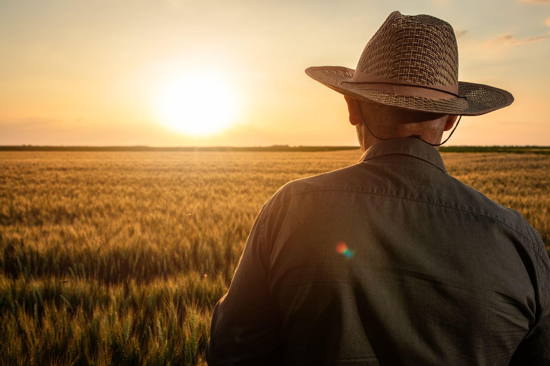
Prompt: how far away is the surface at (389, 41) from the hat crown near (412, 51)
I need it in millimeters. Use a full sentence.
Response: Going straight from the hat crown near (412, 51) to the surface at (389, 41) covers 44 millimetres.

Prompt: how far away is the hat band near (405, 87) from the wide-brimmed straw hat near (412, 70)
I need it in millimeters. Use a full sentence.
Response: Going straight from the wide-brimmed straw hat near (412, 70) to the hat band near (405, 87) covers 55 millimetres.

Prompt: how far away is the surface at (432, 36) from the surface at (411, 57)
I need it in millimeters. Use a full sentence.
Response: Going straight from the surface at (411, 57) to the surface at (432, 36) covers 61 millimetres.

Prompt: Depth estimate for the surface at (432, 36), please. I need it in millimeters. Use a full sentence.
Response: In this image, the depth of the surface at (432, 36) is roughly 697 millimetres.

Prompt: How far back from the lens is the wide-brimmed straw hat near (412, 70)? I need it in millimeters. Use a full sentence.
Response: Looking through the camera, the wide-brimmed straw hat near (412, 70) is about 678 millimetres away.

